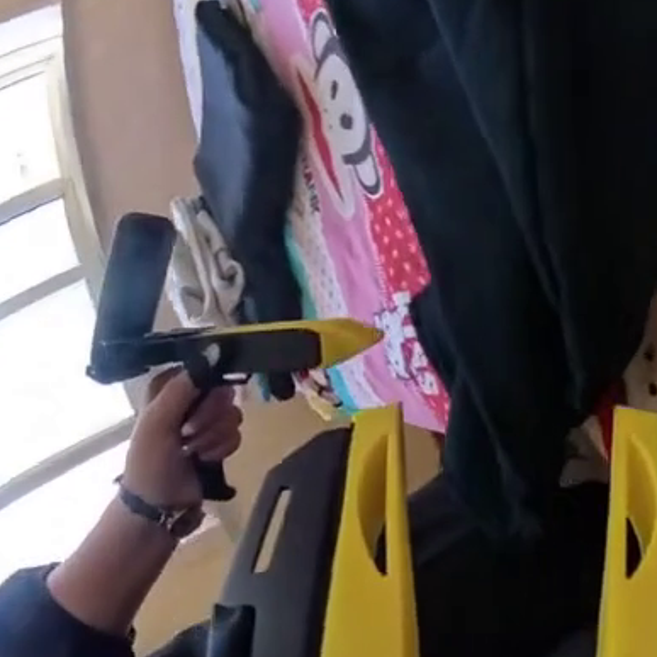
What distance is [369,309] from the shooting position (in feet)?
1.22

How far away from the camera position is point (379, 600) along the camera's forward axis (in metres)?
0.07

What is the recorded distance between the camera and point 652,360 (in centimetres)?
13.3

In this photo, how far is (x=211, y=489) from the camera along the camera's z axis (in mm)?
326

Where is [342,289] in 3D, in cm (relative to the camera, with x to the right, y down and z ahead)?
(1.1, -3.3, 41.1)

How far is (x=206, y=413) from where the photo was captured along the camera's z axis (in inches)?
12.60

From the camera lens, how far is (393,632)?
0.203 ft

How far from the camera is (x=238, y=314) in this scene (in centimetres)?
55.4

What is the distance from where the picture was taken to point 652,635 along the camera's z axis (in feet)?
0.15

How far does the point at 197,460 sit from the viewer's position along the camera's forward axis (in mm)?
321
